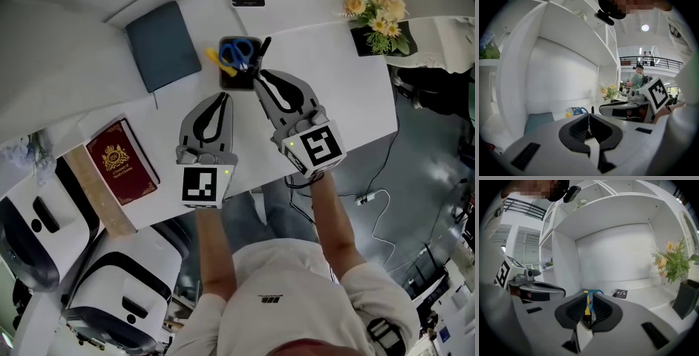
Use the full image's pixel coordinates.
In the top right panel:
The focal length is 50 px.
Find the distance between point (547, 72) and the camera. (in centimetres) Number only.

28

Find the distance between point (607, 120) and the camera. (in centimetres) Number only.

7

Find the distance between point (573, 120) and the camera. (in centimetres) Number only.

7

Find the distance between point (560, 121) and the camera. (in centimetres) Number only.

7

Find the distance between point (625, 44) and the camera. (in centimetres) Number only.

312

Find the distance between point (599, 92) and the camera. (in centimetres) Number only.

66

